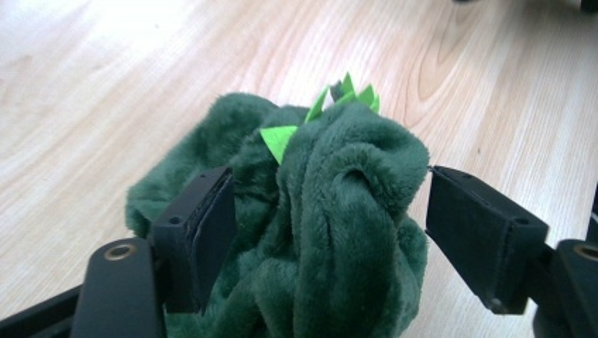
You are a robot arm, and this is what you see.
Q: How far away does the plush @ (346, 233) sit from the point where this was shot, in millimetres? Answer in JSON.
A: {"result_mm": 79}
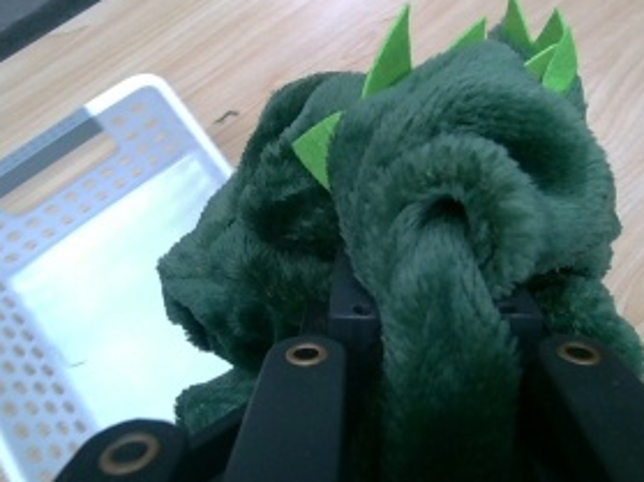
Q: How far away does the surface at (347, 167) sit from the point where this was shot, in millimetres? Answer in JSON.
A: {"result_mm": 95}
